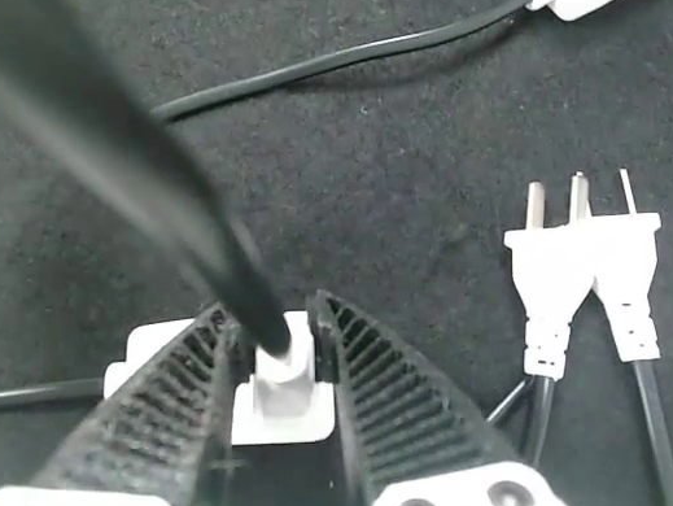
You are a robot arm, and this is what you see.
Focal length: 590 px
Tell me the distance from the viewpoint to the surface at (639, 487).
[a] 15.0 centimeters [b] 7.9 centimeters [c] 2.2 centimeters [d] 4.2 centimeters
a
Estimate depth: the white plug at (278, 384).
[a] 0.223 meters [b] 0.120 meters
b
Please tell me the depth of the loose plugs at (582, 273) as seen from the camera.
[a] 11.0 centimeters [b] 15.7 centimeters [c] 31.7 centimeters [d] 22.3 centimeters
b
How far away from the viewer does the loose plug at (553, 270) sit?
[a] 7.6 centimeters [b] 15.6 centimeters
b
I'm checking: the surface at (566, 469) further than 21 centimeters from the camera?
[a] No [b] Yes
a
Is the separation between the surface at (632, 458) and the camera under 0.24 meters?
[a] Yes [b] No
a
